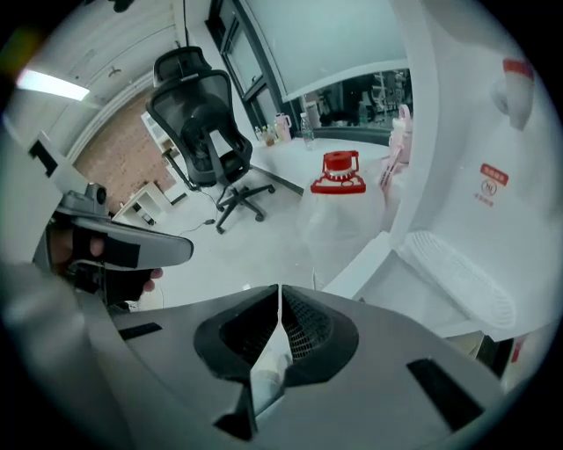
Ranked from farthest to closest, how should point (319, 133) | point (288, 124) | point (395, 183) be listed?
point (288, 124), point (319, 133), point (395, 183)

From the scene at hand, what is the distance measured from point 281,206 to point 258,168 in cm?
100.0

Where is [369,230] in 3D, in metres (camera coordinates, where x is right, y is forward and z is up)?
(0.219, 0.297, -0.021)

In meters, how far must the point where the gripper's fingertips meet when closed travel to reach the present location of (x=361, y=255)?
0.20

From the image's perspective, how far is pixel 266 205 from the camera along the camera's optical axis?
1172 mm

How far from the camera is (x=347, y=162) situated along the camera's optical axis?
0.26 metres

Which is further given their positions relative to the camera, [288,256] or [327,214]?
[288,256]

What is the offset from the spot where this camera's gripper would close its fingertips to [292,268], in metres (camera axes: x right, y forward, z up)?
(0.063, 0.561, -0.188)

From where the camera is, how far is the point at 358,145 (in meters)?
0.61

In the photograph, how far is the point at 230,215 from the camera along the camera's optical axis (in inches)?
49.79

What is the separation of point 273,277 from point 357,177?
60.3 centimetres

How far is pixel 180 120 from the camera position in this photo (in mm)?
505

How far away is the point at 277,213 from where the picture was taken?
1.04 meters

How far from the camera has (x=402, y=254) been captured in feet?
0.58

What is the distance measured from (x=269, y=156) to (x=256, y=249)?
0.91 meters

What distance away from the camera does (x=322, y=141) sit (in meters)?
0.81

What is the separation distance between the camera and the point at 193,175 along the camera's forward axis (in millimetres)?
705

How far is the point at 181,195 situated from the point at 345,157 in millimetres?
3300

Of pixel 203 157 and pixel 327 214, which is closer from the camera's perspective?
pixel 327 214

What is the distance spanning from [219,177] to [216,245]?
0.55m

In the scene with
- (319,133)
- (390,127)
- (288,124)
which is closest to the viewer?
(390,127)

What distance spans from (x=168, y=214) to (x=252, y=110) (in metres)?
2.48

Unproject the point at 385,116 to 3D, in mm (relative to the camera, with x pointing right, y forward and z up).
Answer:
(589, 510, 601)

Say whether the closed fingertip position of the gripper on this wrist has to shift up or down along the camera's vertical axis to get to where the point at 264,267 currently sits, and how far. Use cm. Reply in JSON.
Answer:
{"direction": "down", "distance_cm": 20.5}

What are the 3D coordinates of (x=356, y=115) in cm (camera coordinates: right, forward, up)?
(49.9, 66.8, 71.2)

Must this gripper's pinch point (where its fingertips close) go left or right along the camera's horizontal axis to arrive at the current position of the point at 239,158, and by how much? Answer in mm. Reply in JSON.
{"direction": "left", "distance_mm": 268}

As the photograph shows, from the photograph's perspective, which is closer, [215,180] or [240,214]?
[215,180]
